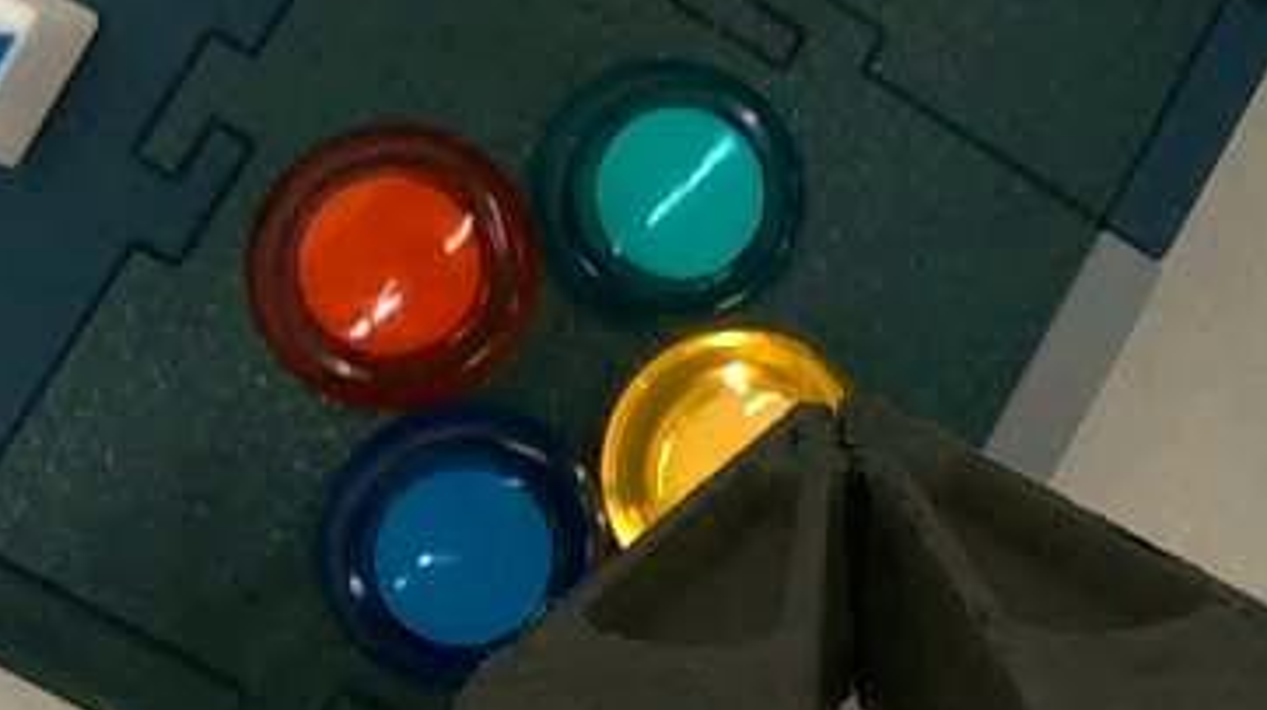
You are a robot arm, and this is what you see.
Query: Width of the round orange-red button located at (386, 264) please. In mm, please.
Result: Around 32 millimeters
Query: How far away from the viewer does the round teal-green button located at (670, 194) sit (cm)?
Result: Around 17.5 centimeters
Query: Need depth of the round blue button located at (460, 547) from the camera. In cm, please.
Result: Around 16.9 centimeters
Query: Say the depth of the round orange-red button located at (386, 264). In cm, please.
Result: Around 16.9 centimeters
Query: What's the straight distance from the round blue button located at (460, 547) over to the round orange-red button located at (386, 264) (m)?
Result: Around 0.033 meters
